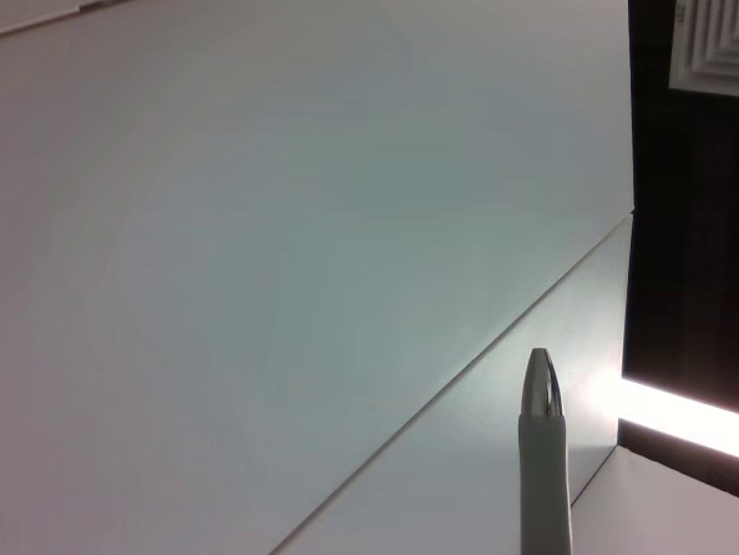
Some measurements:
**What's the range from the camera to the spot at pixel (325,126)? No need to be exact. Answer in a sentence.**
I'd say 51 centimetres.

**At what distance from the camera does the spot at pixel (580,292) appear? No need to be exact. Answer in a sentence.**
It's 91 centimetres away.

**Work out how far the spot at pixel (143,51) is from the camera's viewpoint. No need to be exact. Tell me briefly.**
Maybe 40 centimetres.

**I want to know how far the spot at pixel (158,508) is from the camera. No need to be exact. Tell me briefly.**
Roughly 47 centimetres from the viewpoint.

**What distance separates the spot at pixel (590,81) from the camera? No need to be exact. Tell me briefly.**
Estimated at 79 centimetres.

